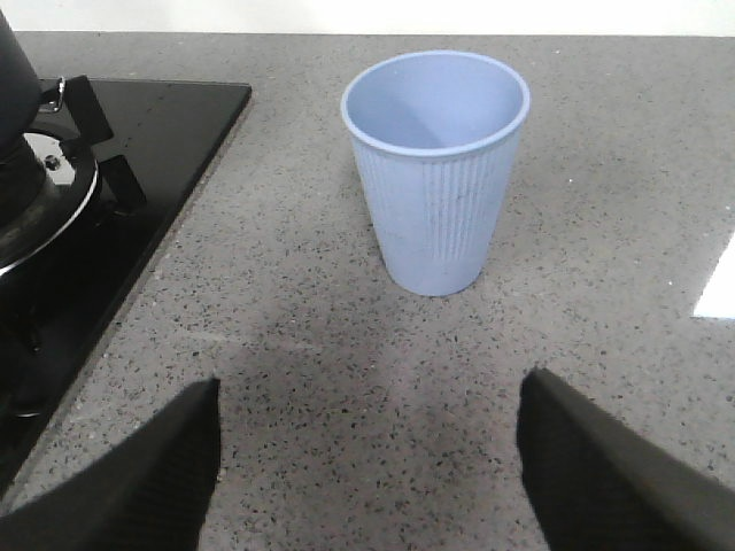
the light blue ribbed cup @ (438, 172) estimated length: 116 mm
the light blue ribbed cup @ (438, 172)_width: 74 mm
